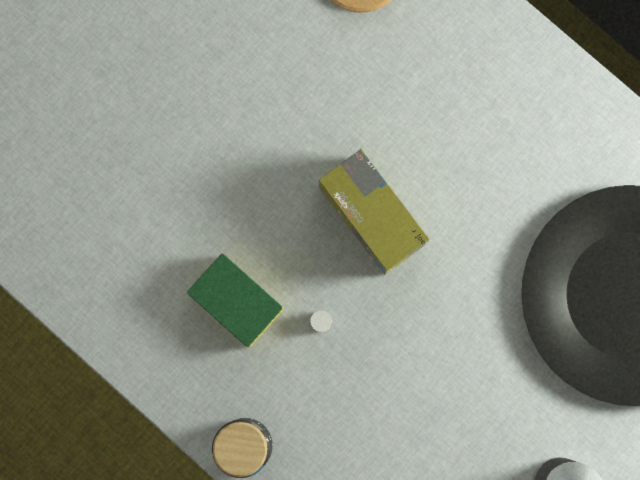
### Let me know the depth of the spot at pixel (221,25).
5.8 feet

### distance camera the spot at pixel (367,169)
5.5 feet

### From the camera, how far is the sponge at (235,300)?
5.5 feet

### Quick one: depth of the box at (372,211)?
5.5 feet

